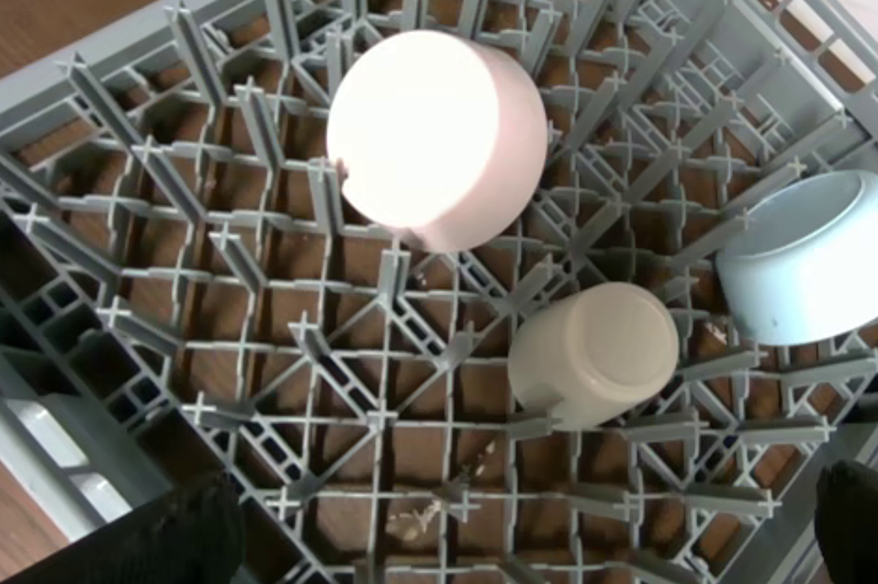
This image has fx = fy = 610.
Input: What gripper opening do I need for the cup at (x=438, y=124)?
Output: About 111 mm
